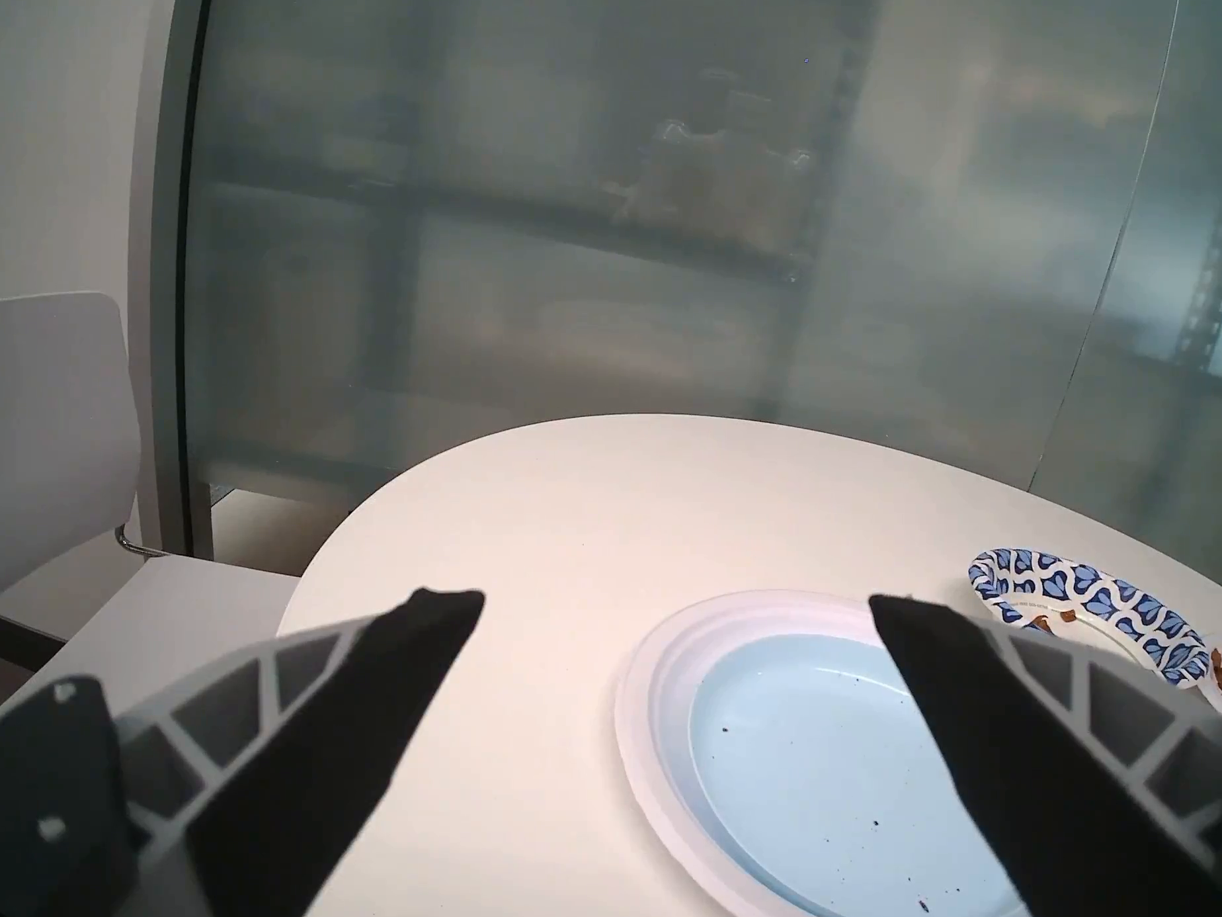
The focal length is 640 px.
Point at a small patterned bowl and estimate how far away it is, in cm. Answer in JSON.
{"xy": [1026, 583], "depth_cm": 51.8}
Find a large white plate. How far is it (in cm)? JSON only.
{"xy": [779, 751], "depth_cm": 30.8}
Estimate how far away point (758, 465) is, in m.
0.715
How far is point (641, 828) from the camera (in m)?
0.258
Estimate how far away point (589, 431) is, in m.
0.700
